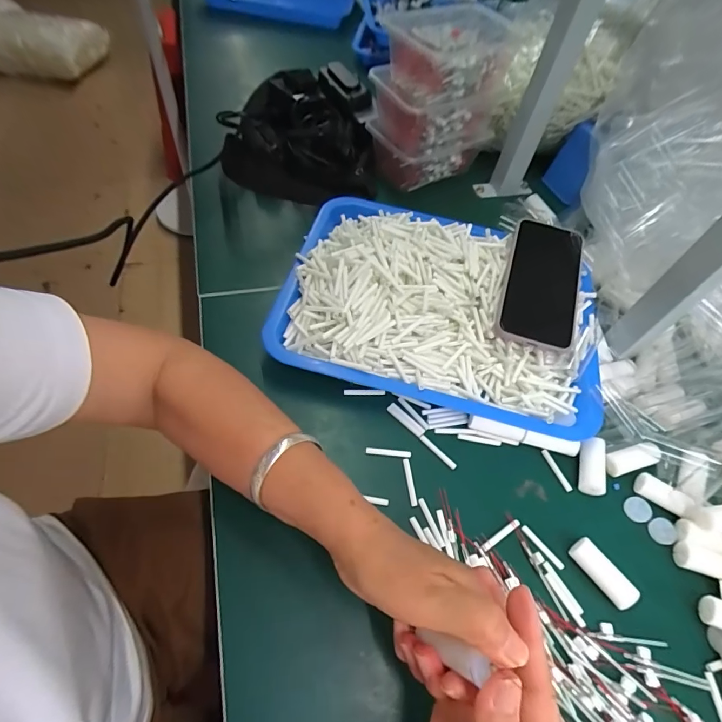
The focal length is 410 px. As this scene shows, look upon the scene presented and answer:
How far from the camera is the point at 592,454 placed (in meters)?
0.38

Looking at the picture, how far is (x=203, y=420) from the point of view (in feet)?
0.96

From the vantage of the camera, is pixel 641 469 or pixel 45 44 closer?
pixel 641 469

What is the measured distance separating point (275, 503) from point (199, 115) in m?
1.08

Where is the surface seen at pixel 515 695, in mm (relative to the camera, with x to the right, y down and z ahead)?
(73, 158, 194)

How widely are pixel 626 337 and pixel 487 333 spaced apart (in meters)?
0.15

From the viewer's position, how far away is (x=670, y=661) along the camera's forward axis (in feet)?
1.00

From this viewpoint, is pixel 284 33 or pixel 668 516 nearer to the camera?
pixel 668 516

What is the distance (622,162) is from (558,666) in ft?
1.57

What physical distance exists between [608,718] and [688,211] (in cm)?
46.6

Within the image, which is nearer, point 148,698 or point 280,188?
point 148,698

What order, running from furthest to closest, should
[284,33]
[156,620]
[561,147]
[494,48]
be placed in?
1. [284,33]
2. [561,147]
3. [494,48]
4. [156,620]

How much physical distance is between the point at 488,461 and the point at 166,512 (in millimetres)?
337

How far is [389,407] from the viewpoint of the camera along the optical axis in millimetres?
393

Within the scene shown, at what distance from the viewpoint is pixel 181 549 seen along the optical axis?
1.297 feet

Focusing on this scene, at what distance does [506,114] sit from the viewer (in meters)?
0.58

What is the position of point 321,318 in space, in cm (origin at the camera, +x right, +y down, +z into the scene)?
(-3.8, -4.2, 40.1)

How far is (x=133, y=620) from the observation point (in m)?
0.39

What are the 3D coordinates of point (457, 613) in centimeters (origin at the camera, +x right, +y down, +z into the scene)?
(4.8, 12.4, 20.3)

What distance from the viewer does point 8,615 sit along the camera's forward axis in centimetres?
21.3

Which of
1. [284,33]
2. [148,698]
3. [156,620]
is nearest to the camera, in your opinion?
[148,698]

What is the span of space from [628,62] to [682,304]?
0.32 metres

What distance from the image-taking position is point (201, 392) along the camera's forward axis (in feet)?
0.98
